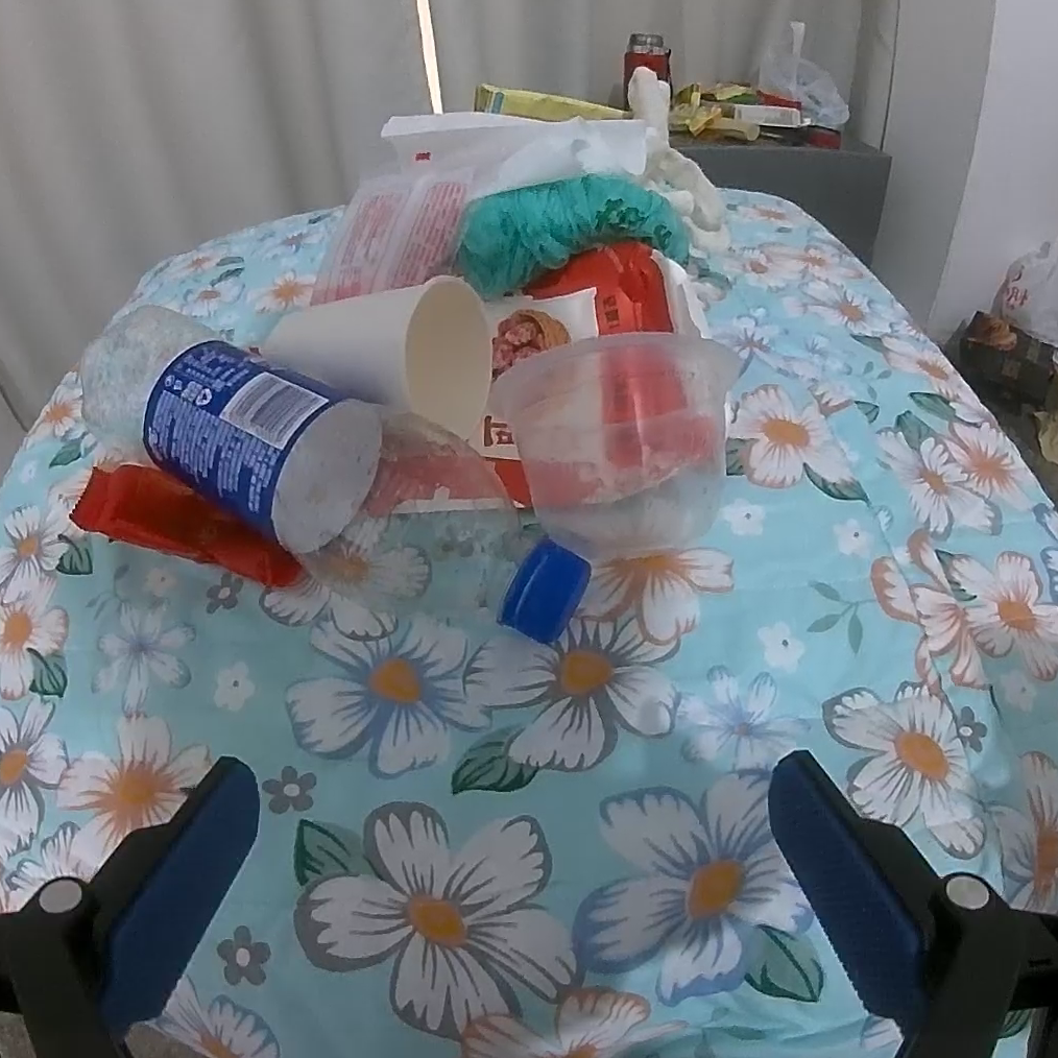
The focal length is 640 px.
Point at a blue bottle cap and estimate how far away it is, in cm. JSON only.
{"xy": [543, 587], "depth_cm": 19.3}
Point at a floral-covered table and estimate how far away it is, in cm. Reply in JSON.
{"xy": [512, 842], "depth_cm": 17.1}
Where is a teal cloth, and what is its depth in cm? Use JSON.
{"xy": [566, 220], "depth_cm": 27.0}
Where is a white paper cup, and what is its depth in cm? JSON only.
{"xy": [399, 344], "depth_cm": 21.6}
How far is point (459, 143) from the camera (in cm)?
27.6
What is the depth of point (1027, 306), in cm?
98.6
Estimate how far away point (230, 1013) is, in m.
0.140
